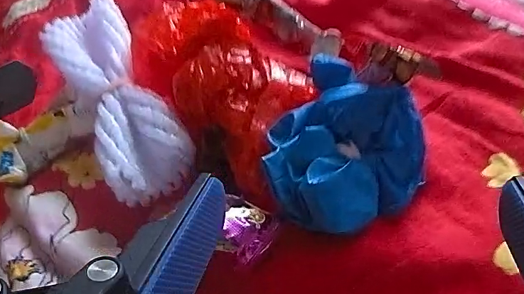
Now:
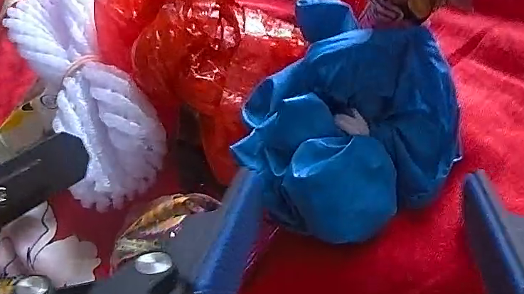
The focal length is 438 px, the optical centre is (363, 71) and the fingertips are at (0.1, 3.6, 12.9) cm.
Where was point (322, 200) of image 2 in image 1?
[327, 201]
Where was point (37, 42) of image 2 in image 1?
[75, 59]
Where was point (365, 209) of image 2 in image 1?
[357, 210]
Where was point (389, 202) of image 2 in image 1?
[373, 207]
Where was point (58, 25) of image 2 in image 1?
[93, 48]
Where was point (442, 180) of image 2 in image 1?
[411, 195]
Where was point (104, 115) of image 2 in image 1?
[143, 128]
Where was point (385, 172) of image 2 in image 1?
[371, 187]
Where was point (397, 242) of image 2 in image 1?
[377, 236]
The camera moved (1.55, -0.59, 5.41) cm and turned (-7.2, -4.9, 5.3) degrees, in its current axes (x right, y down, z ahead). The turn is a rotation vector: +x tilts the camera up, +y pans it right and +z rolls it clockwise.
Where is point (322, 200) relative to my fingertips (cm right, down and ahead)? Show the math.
Match in image 1: (327, 201)
Lens distortion: small
Corrected for the turn = (327, 201) rotated by (7.2, 4.9, -5.3) degrees = (374, 144)
Disparity in y = 144 - 200 = -56 px
Pixels from centre = 144 - 71 = 73 px
Depth = (focal length * move down - pixels from centre * move ahead) / disparity = (438 * (-0.59) - 73 * 5.41) / (-56) = (-258.42 - 394.93) / (-56) = -653.35 / (-56) = 11.7 cm
Right of the camera: about -1.1 cm
Down from the camera: about 3.6 cm
From the fingertips = (right, down, depth) - fingertips = (-1.1, 3.6, 11.7) - (0.1, 3.6, 12.9) = (-1.2, 0.0, -1.2) cm
Between the fingers? yes
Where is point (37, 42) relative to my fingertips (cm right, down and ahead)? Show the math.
Match in image 1: (75, 59)
Lens distortion: too large to triangulate
Estimated depth: about 18.5 cm
Right of the camera: about -17.4 cm
Down from the camera: about -1.5 cm
From the fingertips = (right, down, depth) - fingertips = (-17.4, -1.5, 18.5) - (0.1, 3.6, 12.9) = (-17.5, -5.1, 5.6) cm
Between the fingers? no
